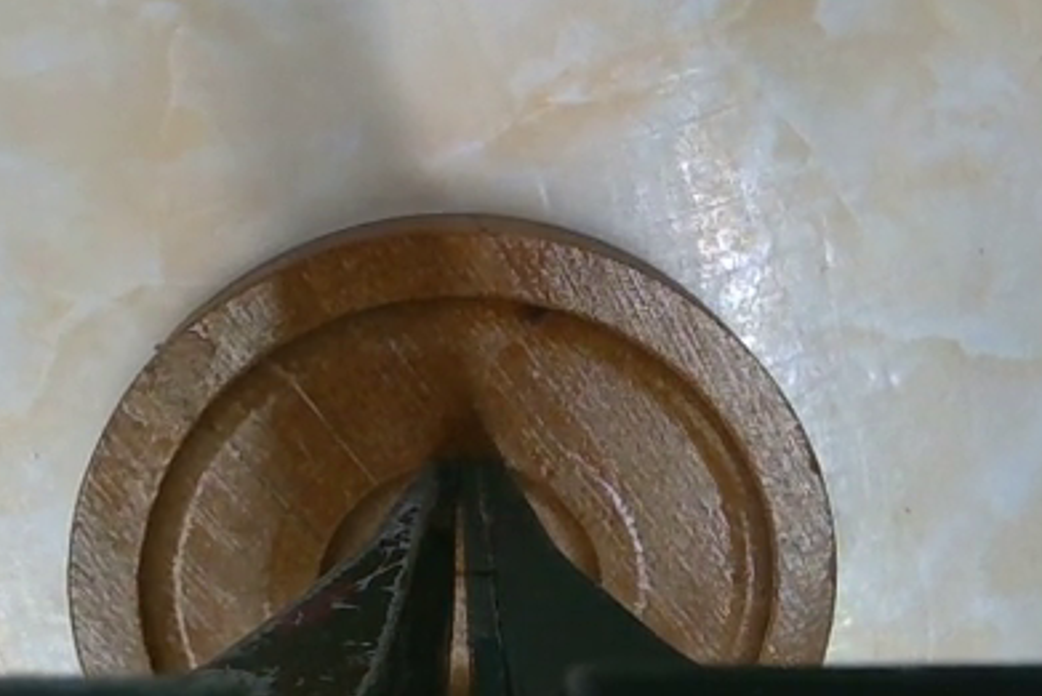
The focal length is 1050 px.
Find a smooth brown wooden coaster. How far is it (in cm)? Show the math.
Pixel: (387, 348)
Edges: (97, 448), (803, 437)
Apparent size = √((803 − 97)² + (448 − 437)²) = 706 px
True size ≈ 9.8 cm
Distance = focal length × true size ÷ apparent size = 1050 × 9.8 ÷ 706 = 14.6 cm
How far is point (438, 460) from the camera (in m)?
0.140
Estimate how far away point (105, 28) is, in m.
0.136
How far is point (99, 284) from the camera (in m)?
0.145
